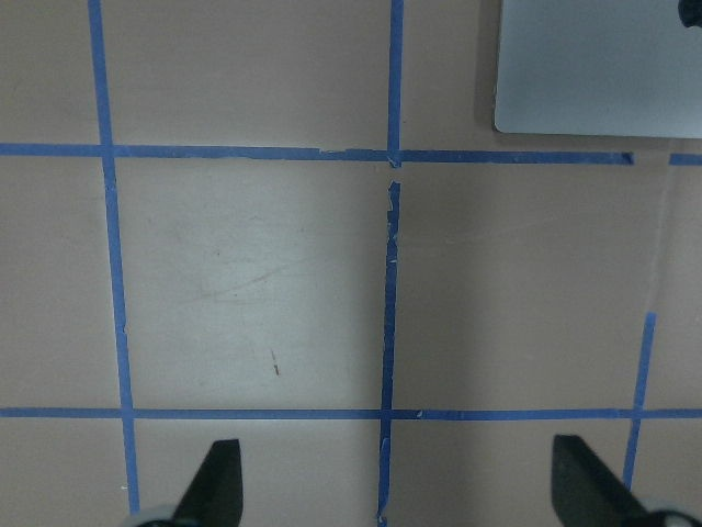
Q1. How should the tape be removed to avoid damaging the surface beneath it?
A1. Peel it slowly and gently

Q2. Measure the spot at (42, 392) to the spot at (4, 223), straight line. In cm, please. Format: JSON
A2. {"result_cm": 15.8}

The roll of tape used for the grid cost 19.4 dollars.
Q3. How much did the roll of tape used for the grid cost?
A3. The roll of tape cost 19.4 dollars.

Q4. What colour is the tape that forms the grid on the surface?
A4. Blue

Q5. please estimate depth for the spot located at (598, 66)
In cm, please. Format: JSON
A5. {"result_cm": 41.5}

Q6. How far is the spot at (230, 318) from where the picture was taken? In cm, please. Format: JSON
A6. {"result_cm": 46.1}

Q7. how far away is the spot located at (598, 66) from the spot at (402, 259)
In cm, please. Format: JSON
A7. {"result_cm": 22.6}

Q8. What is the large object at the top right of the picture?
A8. It is a flat, smooth, silvery-grey panel with a rounded corner.

